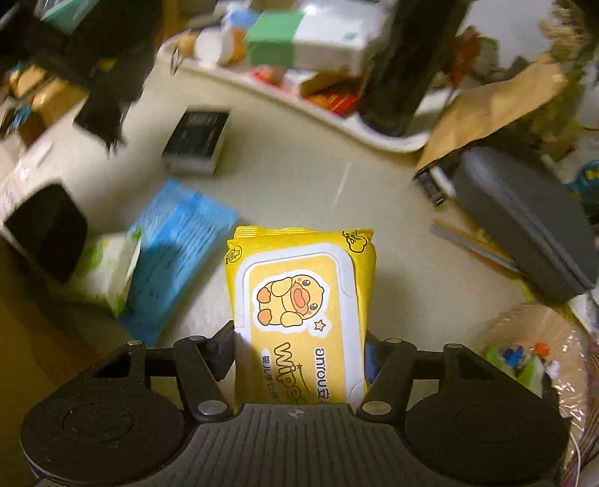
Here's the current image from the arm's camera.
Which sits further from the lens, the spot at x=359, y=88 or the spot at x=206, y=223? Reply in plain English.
Of the spot at x=206, y=223 and the spot at x=359, y=88, the camera is farther from the spot at x=359, y=88.
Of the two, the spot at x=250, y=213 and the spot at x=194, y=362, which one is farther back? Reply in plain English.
Comparing how far the spot at x=250, y=213 and the spot at x=194, y=362 are from the camera, the farther is the spot at x=250, y=213.
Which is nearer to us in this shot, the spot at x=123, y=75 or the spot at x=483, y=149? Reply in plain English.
Of the spot at x=123, y=75 and the spot at x=483, y=149, the lower depth value goes to the spot at x=123, y=75.
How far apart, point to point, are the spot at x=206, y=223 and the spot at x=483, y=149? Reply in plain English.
The 3D distance between the spot at x=206, y=223 and the spot at x=483, y=149 comes to 255 mm.
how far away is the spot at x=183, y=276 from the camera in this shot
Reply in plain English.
The depth of the spot at x=183, y=276 is 198 mm.
